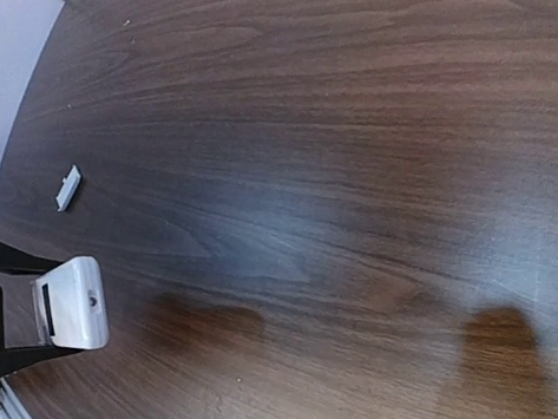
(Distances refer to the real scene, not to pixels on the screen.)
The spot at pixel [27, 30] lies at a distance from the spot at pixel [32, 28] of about 11 millimetres.
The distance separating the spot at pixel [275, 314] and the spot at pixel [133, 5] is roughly 458 millimetres.
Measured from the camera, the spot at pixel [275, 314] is 241 millimetres away.
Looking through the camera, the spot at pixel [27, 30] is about 671 millimetres away.
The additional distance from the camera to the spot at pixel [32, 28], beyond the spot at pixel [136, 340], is 372 millimetres.
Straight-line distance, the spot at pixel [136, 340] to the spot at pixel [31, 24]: 746 millimetres.
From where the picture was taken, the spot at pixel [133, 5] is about 473 millimetres away.
